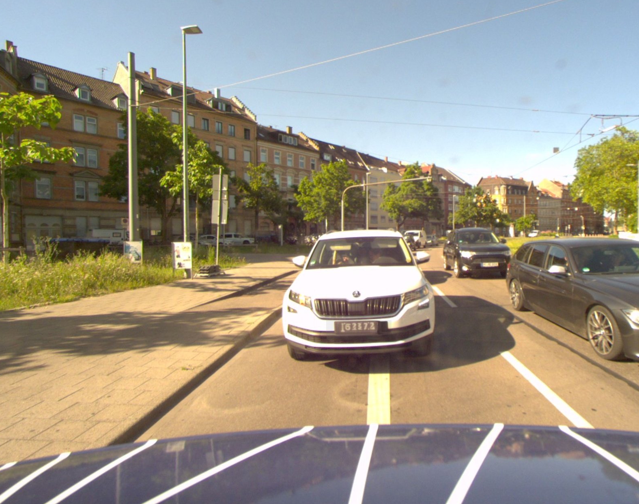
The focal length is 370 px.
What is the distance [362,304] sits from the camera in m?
4.02

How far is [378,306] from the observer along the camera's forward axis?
3.93 meters

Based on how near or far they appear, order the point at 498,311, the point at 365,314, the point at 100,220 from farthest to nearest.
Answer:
the point at 100,220
the point at 498,311
the point at 365,314

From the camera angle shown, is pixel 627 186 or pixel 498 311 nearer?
pixel 498 311

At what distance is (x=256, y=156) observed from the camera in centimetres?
5784

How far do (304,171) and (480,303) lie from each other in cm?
5811

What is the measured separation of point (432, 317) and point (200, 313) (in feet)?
19.0

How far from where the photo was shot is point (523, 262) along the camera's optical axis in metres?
6.52

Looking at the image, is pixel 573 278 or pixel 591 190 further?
pixel 591 190

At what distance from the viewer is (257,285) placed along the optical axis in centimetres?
1277

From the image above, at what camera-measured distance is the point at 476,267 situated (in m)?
10.9

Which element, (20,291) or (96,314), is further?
(20,291)

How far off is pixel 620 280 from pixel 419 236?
34.1 m

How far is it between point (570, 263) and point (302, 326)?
411 cm

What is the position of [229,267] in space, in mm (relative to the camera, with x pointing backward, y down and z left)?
(-18400, 699, 4019)

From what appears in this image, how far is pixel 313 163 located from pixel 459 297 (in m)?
59.8

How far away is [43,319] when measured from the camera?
7.82 metres

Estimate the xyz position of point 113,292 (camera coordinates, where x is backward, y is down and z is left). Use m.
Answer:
(-10.54, 1.03, 5.15)

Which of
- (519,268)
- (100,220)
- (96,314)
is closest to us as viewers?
(519,268)

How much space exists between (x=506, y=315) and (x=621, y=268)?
7.30ft

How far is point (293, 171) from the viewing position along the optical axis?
205 ft

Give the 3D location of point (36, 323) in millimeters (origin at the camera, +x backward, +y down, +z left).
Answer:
(-7489, 1262, 4893)

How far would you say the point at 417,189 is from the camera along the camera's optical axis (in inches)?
2206
